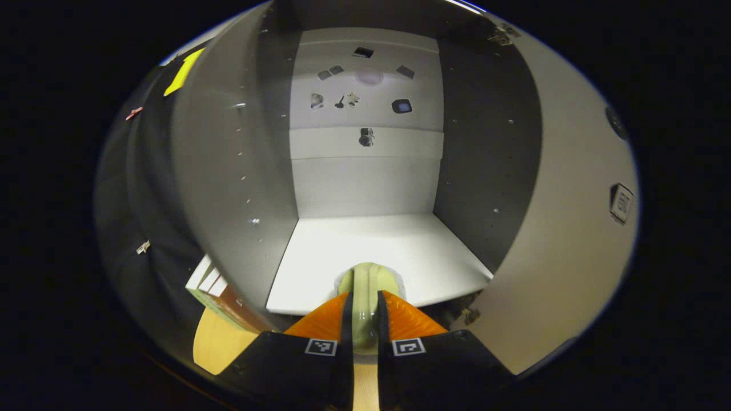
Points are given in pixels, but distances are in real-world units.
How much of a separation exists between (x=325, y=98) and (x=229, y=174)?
0.983 feet

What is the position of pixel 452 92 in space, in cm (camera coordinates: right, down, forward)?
(20.2, -30.3, 30.2)

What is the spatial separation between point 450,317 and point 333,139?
0.54 meters

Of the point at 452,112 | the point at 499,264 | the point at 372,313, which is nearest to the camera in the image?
the point at 372,313

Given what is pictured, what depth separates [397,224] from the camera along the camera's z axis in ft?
1.37

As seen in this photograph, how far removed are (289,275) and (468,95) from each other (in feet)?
1.63

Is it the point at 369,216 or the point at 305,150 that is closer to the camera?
the point at 305,150

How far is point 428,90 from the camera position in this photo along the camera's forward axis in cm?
33.9

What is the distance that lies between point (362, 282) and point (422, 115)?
41.9 centimetres

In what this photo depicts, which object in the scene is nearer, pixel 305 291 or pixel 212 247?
pixel 212 247

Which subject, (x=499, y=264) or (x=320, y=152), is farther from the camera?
(x=320, y=152)

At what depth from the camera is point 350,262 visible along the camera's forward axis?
289 millimetres

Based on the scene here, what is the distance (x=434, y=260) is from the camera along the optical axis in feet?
0.96

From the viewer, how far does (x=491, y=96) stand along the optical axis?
0.634ft

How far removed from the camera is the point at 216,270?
0.406 ft

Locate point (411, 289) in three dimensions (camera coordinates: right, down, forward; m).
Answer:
(0.067, 0.131, 0.231)

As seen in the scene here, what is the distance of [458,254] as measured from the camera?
0.30 m

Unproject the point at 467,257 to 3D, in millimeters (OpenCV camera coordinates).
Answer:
(191, 102, 291)

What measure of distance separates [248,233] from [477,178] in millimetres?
375

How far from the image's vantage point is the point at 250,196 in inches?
7.73

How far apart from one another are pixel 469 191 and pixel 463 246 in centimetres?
12.6

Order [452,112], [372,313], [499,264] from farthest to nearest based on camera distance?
[452,112] > [499,264] > [372,313]

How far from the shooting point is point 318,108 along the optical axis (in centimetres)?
33.5
